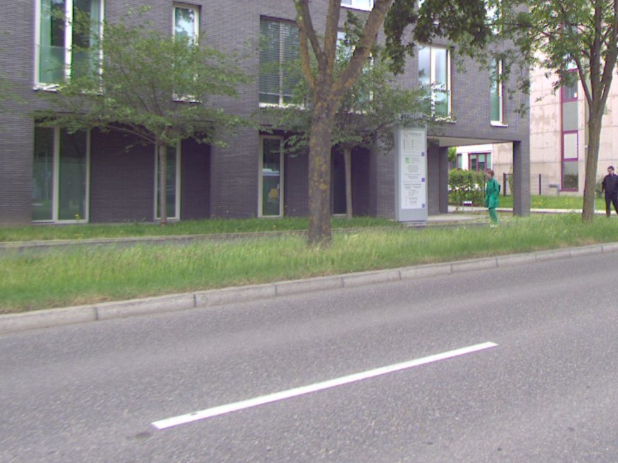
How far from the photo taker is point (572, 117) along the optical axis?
120ft

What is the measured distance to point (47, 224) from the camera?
16.5m

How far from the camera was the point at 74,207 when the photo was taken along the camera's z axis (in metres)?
20.1

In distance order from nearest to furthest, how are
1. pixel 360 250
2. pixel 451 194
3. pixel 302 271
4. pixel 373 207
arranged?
pixel 302 271, pixel 360 250, pixel 373 207, pixel 451 194

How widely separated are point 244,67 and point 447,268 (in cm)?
1248

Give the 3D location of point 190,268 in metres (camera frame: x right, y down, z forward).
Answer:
(-1.43, 0.43, 8.67)

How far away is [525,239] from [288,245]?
427 centimetres

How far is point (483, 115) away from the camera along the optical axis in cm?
2531

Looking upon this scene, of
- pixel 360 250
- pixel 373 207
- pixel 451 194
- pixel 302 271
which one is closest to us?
pixel 302 271

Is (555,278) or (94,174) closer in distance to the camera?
(555,278)

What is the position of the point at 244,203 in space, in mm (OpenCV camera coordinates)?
(-1895, -828, 20718)

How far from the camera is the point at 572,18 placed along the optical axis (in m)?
15.8

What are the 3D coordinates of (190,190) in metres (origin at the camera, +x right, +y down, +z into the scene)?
(-3.58, -1.24, 21.38)

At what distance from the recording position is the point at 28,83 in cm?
1769

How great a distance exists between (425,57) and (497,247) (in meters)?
16.6

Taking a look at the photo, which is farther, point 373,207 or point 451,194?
point 451,194

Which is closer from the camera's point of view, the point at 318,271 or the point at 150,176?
the point at 318,271

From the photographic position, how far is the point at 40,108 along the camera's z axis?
1566 cm

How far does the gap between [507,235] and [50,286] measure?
8.10 metres

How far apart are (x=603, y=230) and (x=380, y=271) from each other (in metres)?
6.22

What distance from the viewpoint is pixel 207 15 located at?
19.8 metres

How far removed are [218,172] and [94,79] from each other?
5.07 meters

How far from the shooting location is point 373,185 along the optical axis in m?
23.3
